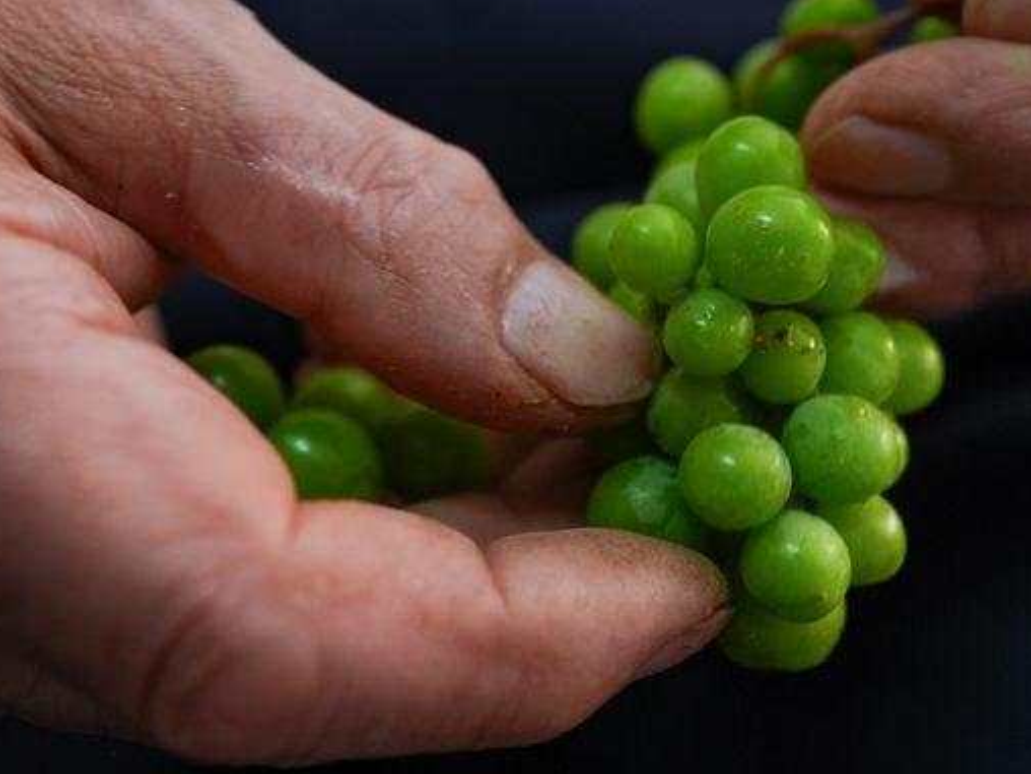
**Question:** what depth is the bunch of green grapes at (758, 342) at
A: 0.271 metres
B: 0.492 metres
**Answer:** A: 0.271 metres

